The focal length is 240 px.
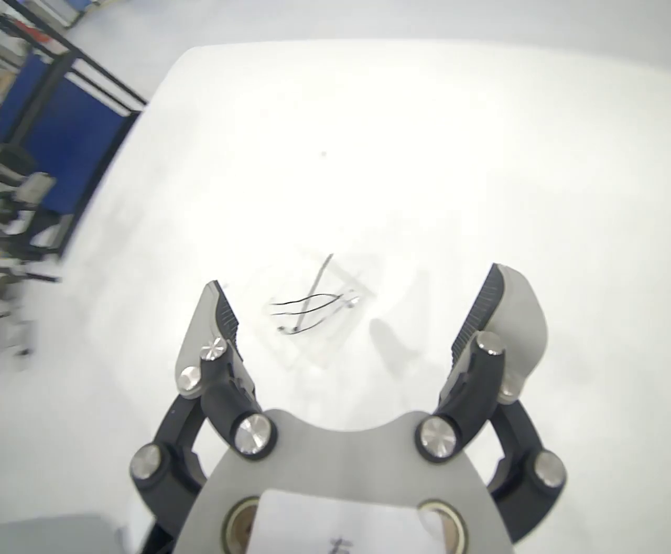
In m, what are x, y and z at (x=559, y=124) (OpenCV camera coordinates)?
(0.203, -0.134, 0.233)

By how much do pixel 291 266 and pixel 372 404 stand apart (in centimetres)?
17.9

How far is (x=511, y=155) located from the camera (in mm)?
237

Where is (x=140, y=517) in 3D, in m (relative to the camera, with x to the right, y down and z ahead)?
(-0.242, 0.290, 0.259)

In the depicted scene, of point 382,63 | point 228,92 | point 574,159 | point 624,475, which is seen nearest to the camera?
point 624,475

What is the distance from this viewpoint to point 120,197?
0.470 m

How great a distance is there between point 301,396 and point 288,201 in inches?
9.62

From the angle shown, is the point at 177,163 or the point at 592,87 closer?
the point at 592,87

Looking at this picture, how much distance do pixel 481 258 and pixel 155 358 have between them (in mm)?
424

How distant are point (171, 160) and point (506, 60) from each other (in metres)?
0.564

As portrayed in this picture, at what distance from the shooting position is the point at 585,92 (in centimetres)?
23.7

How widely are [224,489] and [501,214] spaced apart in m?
0.264

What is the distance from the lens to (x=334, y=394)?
0.778 feet

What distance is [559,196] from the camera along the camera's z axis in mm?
213

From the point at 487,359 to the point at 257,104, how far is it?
49.6cm

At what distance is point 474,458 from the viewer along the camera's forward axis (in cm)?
18.9

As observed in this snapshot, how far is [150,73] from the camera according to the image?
1789 millimetres

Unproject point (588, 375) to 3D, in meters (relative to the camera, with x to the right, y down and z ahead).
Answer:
(0.178, 0.089, 0.179)

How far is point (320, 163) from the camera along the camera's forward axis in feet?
1.080

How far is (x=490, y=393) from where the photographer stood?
0.215ft

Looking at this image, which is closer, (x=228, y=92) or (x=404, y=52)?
(x=404, y=52)

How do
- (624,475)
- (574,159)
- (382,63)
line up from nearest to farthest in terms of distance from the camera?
(624,475)
(574,159)
(382,63)

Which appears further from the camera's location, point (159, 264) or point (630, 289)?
point (159, 264)
